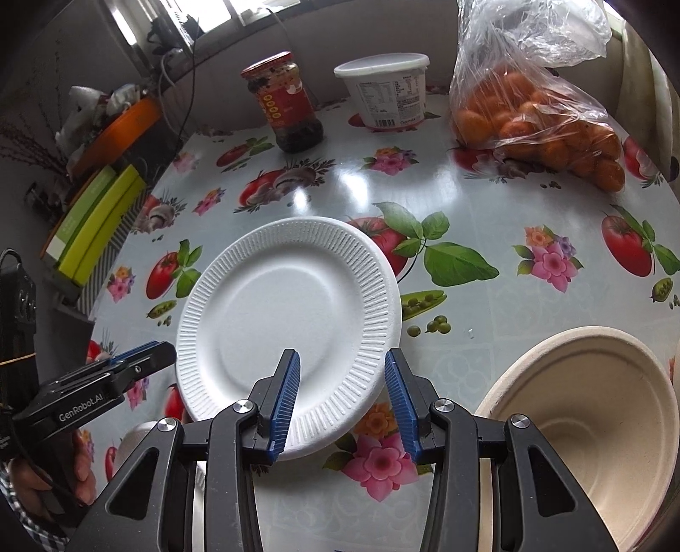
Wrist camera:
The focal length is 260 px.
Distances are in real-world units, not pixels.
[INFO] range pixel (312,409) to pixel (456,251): 0.137 m
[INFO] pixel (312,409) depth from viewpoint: 0.131 m
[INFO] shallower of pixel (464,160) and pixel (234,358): pixel (234,358)
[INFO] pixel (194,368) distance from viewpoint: 0.169 m
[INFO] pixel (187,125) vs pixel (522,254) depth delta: 0.311 m
